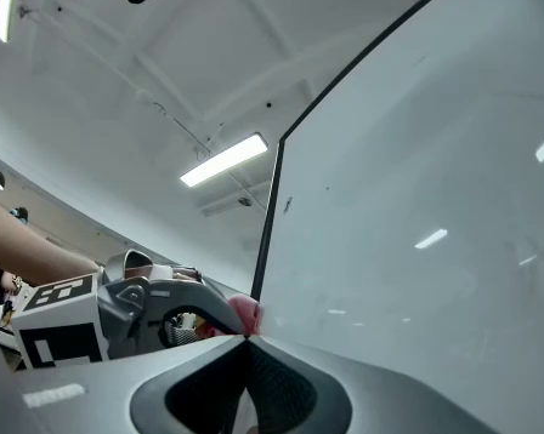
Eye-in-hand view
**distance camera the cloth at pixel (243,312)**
The cloth at pixel (243,312) sits about 166 mm away.

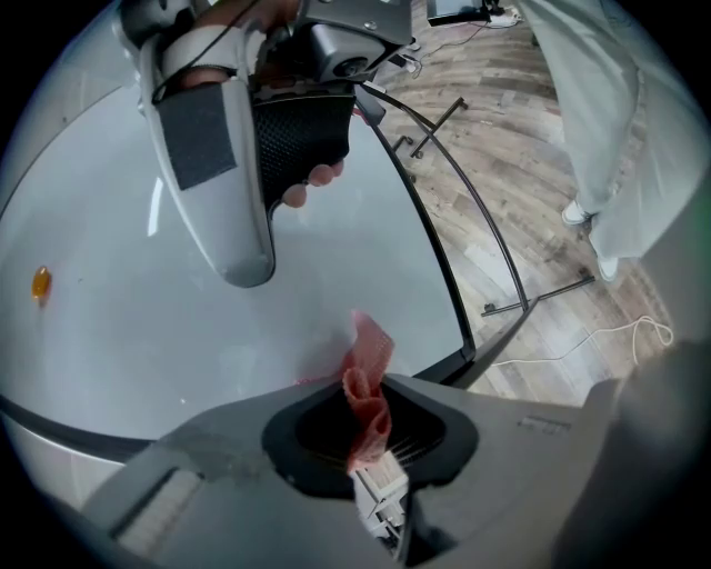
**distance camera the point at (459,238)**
The point at (459,238) sits about 1128 mm away.

